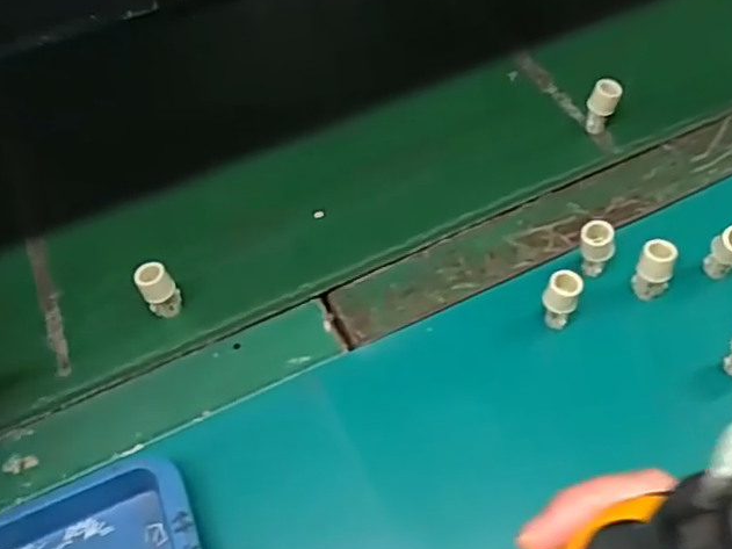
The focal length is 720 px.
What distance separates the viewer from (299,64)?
2.118ft

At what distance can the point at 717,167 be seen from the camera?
0.505 m

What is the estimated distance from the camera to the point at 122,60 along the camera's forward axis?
676 mm

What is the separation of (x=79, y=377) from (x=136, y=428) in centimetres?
6.3

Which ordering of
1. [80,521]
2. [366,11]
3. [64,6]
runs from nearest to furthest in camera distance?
[80,521]
[366,11]
[64,6]

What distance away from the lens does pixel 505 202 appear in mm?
523

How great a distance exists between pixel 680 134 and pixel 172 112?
0.438m

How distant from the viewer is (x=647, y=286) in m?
0.444

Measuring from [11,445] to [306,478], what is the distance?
0.596 feet

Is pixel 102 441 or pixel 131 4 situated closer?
pixel 102 441

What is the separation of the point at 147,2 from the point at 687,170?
520 mm

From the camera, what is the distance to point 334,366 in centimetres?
44.2

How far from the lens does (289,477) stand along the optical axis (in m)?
0.407

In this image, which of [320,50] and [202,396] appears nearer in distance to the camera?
[202,396]

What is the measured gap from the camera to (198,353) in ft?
1.526

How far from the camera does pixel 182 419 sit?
439 mm

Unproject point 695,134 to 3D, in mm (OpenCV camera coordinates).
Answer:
(250, -106, 533)

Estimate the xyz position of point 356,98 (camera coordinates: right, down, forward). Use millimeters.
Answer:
(-8, -159, 652)

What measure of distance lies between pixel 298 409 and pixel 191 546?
9.6cm

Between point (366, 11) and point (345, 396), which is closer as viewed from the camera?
point (345, 396)

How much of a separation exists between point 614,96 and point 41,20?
1.721 feet

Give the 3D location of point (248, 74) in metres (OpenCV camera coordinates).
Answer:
(-0.104, -0.178, 0.649)

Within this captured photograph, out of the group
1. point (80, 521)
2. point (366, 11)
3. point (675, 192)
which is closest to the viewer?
point (80, 521)
